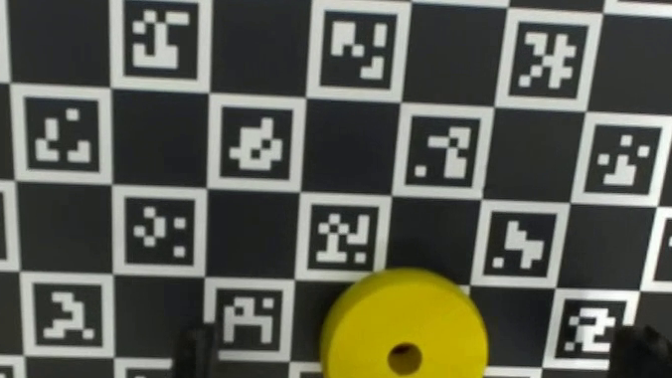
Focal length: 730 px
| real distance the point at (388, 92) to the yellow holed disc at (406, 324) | 49 mm. |
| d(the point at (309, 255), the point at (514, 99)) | 55 mm. |
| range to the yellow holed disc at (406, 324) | 156 mm. |
